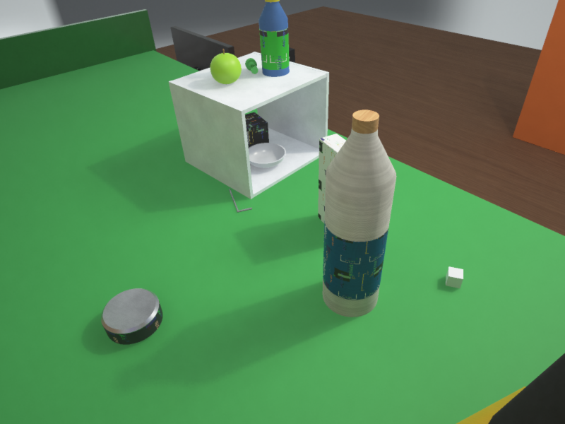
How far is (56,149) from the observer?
109.9 centimetres

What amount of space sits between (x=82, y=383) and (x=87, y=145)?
72.7 cm

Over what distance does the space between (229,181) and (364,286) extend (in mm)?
433

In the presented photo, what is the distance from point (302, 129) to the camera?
1037 mm

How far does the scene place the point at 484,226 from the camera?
787 mm

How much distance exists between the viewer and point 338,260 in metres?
0.57

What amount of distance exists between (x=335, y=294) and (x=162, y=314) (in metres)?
0.27

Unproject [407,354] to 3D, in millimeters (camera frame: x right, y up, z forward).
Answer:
(176, -199, 581)

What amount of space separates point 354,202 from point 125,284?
0.43 m

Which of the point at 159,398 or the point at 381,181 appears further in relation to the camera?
the point at 159,398

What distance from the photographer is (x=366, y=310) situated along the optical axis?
0.63 meters

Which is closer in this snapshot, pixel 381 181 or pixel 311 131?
pixel 381 181

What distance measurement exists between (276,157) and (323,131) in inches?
5.07

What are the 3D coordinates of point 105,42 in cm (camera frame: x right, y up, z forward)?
(-69.3, 66.3, 162.5)

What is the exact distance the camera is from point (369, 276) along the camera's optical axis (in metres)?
0.58

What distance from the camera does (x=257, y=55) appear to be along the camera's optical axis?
101.6cm

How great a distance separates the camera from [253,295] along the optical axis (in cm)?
67.7

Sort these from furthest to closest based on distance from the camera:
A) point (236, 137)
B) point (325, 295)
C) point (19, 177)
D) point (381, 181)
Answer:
point (19, 177) > point (236, 137) > point (325, 295) > point (381, 181)

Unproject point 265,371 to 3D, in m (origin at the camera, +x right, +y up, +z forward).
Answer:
(-0.024, -0.219, 0.569)

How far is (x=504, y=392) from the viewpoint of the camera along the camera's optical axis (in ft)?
1.75

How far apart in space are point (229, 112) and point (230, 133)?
46 mm

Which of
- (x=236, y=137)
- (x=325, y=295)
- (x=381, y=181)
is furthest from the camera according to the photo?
(x=236, y=137)
